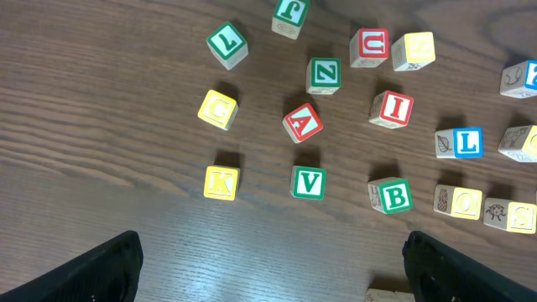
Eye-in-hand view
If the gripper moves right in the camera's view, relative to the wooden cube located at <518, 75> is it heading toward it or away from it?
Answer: Toward it.
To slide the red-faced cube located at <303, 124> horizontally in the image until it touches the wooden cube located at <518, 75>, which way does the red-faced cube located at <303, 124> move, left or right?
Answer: Right.
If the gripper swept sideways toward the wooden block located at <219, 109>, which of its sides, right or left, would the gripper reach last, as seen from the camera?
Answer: Left.
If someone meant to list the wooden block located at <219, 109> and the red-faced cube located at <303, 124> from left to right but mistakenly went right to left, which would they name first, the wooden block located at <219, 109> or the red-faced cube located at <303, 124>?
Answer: The red-faced cube.
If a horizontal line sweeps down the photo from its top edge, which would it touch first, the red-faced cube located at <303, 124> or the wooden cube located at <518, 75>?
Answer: The wooden cube.
